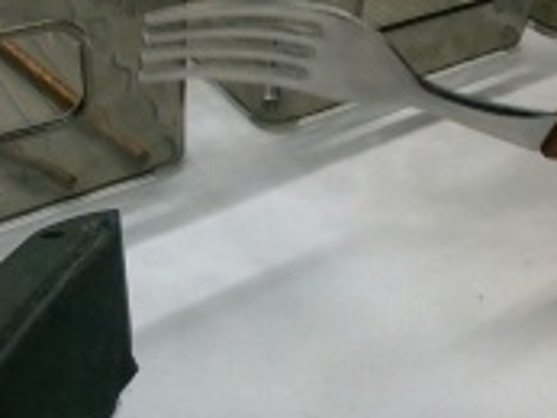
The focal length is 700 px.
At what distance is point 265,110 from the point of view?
0.834 feet

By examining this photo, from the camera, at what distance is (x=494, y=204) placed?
0.239 metres

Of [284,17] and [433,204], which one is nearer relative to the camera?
[284,17]

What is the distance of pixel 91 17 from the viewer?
185mm

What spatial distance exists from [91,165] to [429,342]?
113 millimetres

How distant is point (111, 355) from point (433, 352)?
11.9 centimetres

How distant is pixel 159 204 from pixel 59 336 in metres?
0.148

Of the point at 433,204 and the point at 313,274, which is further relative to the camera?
the point at 433,204

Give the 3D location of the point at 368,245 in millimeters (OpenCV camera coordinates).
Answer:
(29, 12, 219)

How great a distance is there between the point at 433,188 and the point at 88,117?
0.116 m

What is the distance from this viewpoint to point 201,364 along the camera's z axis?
182mm

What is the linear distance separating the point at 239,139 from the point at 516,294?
11.0cm

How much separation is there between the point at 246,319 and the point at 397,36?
0.132 meters

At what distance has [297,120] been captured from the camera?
0.867 ft

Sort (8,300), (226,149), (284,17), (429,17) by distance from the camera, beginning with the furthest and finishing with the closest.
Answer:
(429,17) > (226,149) > (284,17) > (8,300)

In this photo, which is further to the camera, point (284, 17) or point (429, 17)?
point (429, 17)

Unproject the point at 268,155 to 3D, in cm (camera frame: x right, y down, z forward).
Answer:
(-0.3, -1.9, 24.7)

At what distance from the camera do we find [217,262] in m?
0.208

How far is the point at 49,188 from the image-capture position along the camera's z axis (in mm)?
212

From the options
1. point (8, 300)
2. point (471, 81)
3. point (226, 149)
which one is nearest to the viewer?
point (8, 300)

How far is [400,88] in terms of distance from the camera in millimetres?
173

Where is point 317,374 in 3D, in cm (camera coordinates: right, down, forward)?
(1.0, 4.3, 18.2)

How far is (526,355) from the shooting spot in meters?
0.191
